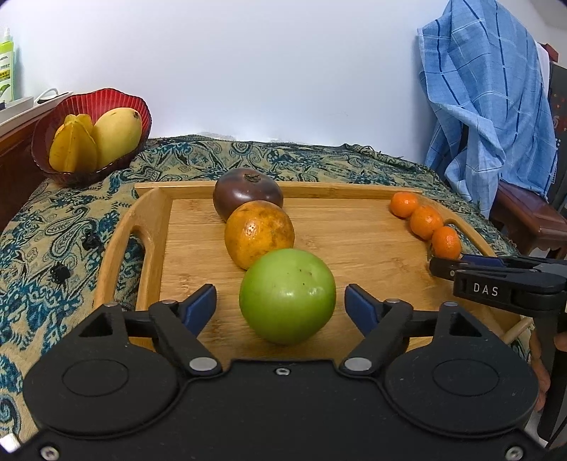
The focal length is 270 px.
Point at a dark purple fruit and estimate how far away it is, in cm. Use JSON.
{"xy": [247, 193], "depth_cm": 22.6}
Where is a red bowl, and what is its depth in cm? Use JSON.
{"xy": [103, 103], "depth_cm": 37.5}
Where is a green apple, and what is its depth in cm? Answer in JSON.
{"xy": [288, 296], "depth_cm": 13.6}
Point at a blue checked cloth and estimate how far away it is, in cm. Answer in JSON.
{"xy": [489, 106], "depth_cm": 46.9}
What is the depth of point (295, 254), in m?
0.15
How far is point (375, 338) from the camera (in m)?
0.07
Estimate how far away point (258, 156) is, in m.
0.41
